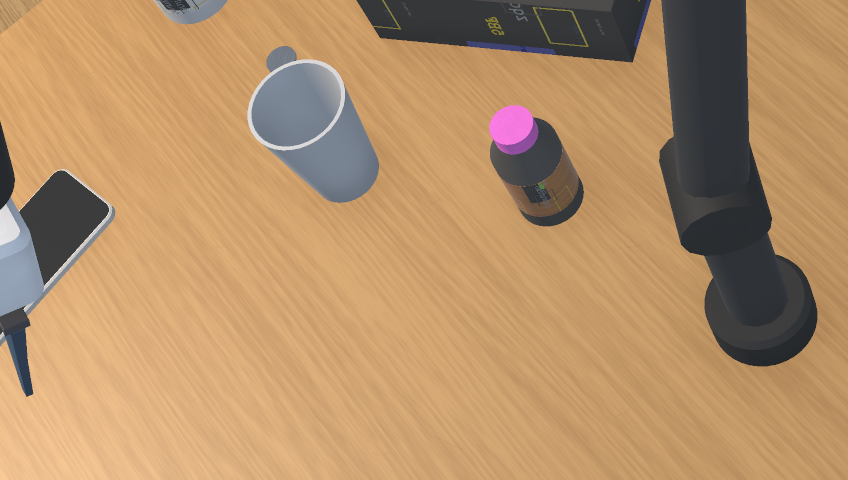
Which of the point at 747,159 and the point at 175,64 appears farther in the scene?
the point at 175,64

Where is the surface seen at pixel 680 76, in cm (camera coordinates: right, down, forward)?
(12.7, -8.1, 87.8)

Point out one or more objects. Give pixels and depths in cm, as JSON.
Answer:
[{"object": "cup", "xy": [303, 116], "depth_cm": 128.8}]

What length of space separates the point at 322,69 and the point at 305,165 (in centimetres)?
6.9

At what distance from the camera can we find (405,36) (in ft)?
4.409

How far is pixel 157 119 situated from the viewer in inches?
54.93

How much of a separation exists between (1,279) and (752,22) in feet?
1.951

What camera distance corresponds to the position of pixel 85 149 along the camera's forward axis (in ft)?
4.610

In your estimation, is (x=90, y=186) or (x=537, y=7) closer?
(x=537, y=7)

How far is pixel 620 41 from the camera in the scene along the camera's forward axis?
125.2 centimetres

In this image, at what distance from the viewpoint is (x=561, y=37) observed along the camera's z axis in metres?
1.273

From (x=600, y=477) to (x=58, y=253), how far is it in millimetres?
471

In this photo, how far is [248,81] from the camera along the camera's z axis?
1.383 metres

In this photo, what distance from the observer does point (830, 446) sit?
110.0cm

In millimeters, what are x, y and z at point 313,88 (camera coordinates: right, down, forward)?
(-79, -109, 1268)

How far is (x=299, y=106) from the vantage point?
128.0 cm

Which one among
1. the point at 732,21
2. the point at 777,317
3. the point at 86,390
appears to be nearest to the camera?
the point at 732,21

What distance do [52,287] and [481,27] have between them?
0.382 m
